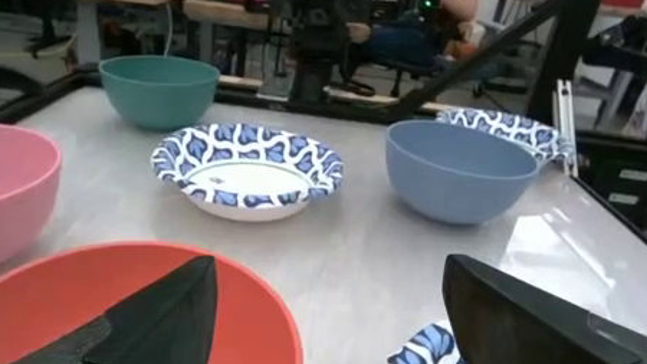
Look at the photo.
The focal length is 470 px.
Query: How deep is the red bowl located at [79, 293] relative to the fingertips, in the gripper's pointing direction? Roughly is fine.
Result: 11 cm
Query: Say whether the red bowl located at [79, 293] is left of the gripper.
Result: Yes
